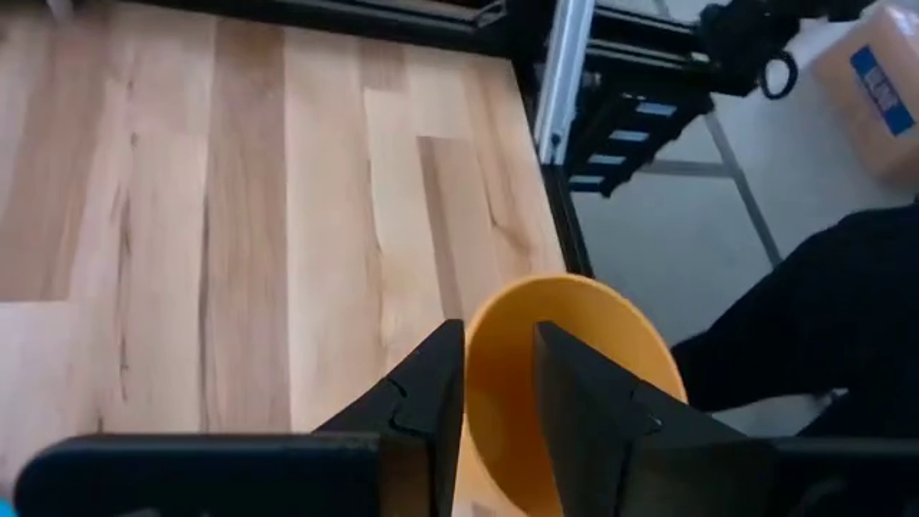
Prompt: you're the gripper. is the orange cup near (632, 336) less than 10 cm from your fingertips?
Response: yep

